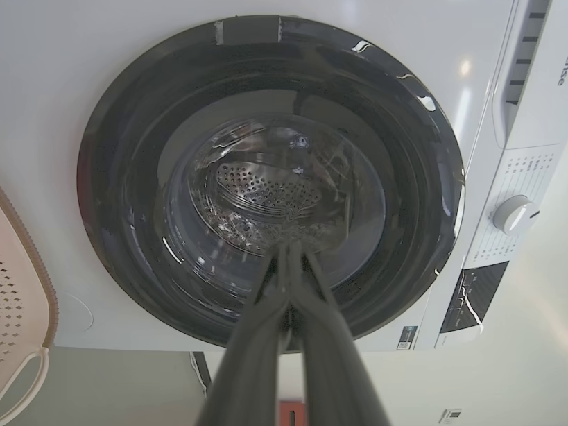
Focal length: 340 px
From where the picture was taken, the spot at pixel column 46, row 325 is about 19 inches away.
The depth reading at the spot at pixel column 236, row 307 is 20 inches.
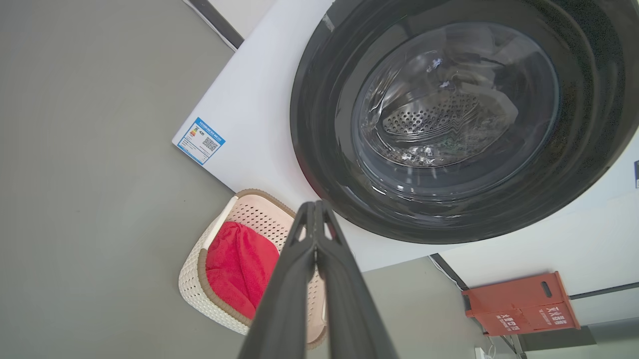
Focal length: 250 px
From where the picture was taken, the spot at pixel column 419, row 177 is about 18 inches away.
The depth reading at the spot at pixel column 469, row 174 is 17 inches.
